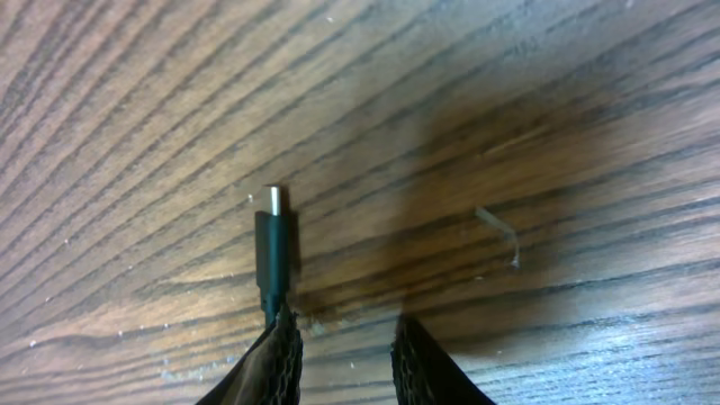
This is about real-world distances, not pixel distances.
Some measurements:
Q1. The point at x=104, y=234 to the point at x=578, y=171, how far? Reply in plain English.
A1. Straight-line distance, the point at x=104, y=234 to the point at x=578, y=171: 14.4 cm.

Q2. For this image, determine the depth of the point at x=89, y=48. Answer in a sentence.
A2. The distance from the camera to the point at x=89, y=48 is 10.7 cm.

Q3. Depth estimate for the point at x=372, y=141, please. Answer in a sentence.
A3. The point at x=372, y=141 has a depth from the camera of 8.8 cm.

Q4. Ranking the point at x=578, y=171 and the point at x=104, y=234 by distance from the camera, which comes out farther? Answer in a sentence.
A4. As for the point at x=578, y=171 and the point at x=104, y=234, the farther away is the point at x=104, y=234.

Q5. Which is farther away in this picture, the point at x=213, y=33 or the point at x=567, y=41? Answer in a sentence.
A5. Of the point at x=213, y=33 and the point at x=567, y=41, the one with the larger depth is the point at x=213, y=33.

